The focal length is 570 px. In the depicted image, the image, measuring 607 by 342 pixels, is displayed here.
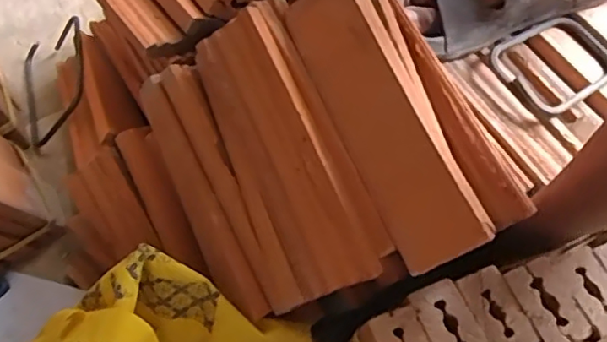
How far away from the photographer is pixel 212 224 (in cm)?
49.3

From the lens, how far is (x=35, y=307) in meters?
0.65

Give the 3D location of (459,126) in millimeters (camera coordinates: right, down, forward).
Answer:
(123, -36, 464)

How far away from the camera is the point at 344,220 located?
1.456ft

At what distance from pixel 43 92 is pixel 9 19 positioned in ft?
0.52

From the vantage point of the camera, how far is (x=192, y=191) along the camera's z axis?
19.74 inches

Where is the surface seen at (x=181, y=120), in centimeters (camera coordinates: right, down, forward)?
(-11.1, -4.6, 50.1)

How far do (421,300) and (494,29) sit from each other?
28.9 centimetres

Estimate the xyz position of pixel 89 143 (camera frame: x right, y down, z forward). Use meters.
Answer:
(-0.255, -0.033, 0.652)

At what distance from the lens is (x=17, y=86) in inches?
30.52

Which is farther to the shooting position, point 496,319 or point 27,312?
point 27,312

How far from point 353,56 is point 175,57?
17.8cm

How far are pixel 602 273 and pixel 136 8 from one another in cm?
45.5

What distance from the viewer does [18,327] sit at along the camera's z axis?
641 millimetres

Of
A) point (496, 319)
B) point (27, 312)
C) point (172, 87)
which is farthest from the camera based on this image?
point (27, 312)

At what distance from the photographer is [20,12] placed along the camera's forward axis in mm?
838

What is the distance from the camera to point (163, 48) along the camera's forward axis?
50.5 centimetres

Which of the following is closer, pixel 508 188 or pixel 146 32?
pixel 508 188

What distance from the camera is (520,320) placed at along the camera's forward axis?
1.485ft

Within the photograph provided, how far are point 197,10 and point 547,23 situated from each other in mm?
365

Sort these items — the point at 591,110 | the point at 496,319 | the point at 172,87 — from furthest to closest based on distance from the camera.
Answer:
the point at 591,110
the point at 172,87
the point at 496,319

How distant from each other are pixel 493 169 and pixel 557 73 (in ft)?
0.67

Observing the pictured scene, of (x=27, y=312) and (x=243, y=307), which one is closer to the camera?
(x=243, y=307)
